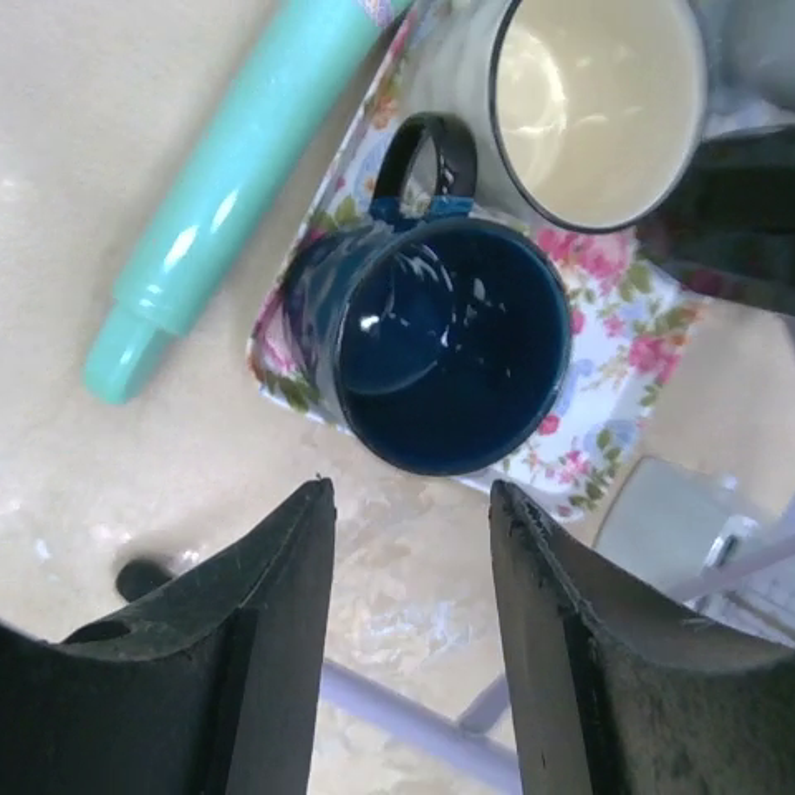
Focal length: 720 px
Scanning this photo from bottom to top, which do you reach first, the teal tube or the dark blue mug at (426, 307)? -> The dark blue mug.
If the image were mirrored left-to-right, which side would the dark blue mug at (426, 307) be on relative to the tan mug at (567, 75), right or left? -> Right.
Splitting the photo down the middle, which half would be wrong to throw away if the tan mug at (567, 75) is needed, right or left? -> Right.
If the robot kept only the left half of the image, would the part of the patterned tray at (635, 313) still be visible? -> No.
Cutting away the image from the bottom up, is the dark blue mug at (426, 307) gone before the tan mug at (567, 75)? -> Yes.
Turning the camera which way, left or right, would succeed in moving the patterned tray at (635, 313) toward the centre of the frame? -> Right.
